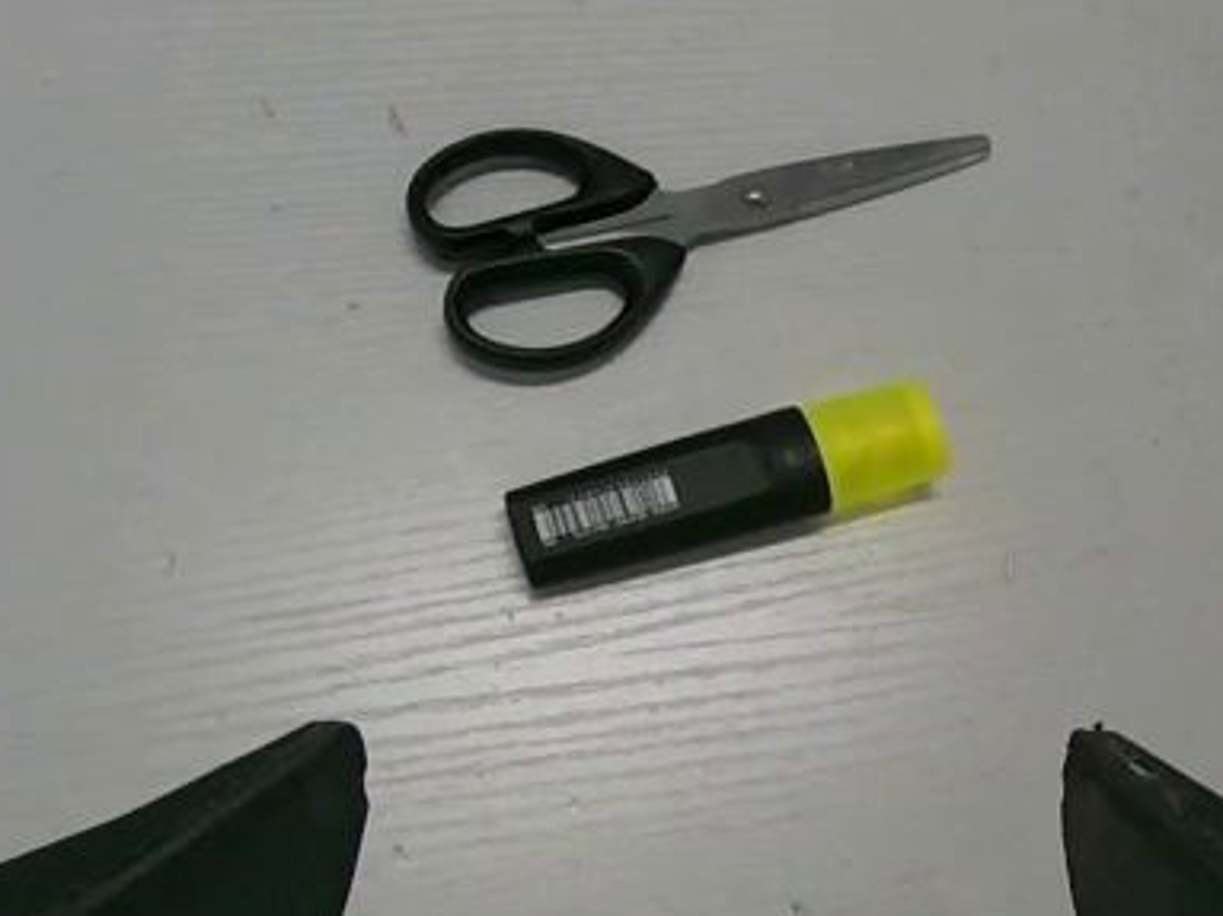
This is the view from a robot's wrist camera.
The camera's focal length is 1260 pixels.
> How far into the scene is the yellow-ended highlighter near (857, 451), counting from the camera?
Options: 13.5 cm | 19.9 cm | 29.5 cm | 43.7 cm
29.5 cm
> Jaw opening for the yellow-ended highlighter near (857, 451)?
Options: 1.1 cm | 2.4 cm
2.4 cm
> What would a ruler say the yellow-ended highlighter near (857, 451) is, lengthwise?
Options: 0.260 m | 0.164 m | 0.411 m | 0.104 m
0.104 m
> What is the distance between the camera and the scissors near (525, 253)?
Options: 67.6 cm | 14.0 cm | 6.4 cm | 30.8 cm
30.8 cm
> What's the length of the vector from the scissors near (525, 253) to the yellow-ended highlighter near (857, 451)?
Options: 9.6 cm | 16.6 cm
9.6 cm
